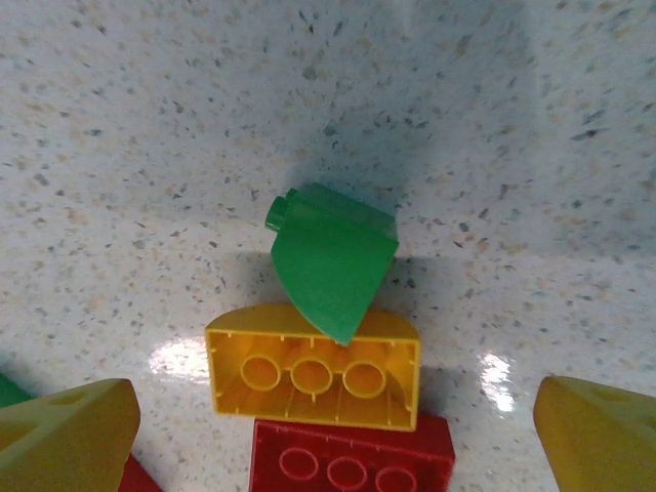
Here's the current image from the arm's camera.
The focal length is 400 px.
Under 10 millimeters from my fingertips to the yellow lego at pixel <312, 366>?
Answer:
nope
What distance along the pointing axis separates the jaws from the red lego at pixel <352, 457>? Reply in plain English.
Answer:
The forward distance from the fingertips along the approach axis to the red lego at pixel <352, 457> is 17 millimeters.
With depth held fixed, what translation aligns the gripper with the red lego at pixel <352, 457>? Reply in plain English.
Answer:
Aligning the claw with the red lego at pixel <352, 457> in the end effector's frame takes 6 millimeters to the right and 43 millimeters down.
